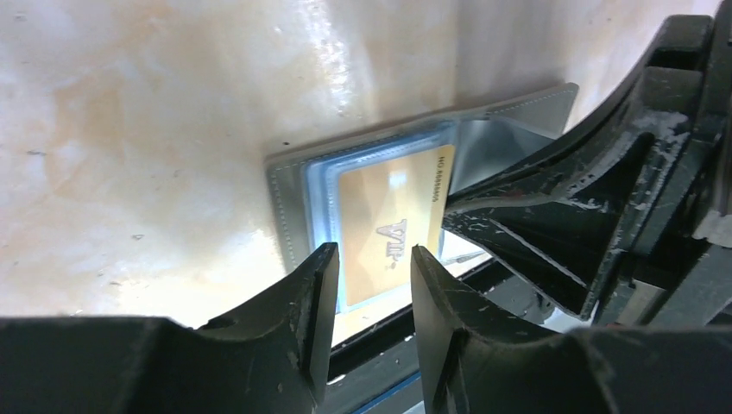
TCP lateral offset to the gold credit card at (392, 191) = 0.9 cm right
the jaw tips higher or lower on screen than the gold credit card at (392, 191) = lower
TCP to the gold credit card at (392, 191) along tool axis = 2.8 cm
